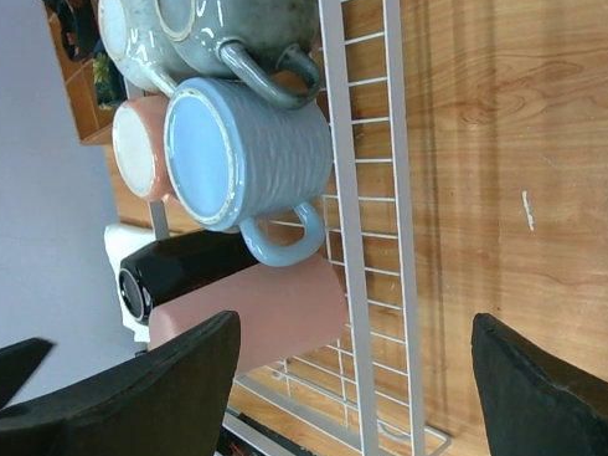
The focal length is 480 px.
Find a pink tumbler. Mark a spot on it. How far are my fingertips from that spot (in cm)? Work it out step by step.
Where the fingertips would meet: pixel (353, 326), depth ≈ 14.9 cm
Pink tumbler: pixel (292, 308), depth ≈ 36.1 cm
Ahead = object depth − fingertip depth = 36.1 − 14.9 = 21.2 cm
Right of the fingertips ≈ -5.5 cm
Down from the fingertips ≈ 1.5 cm
Distance = √(ahead² + right² + down²) = √(21.2² + (-5.5)² + 1.5²) = 22.0 cm
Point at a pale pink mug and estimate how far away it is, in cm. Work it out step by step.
Position in the image: (137, 129)
Opposite edges: (138, 98), (146, 199)
Size in pixels = √((146 − 138)² + (199 − 98)²) = 101 px
True size ≈ 7.8 cm
Distance = focal length × true size ÷ size in pixels = 480 × 7.8 ÷ 101 = 37.1 cm
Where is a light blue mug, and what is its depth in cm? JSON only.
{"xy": [247, 159], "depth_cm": 29.5}
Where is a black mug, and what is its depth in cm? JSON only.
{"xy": [178, 265], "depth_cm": 38.9}
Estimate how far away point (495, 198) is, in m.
0.328
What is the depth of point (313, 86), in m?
0.324
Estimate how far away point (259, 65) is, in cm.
31.5
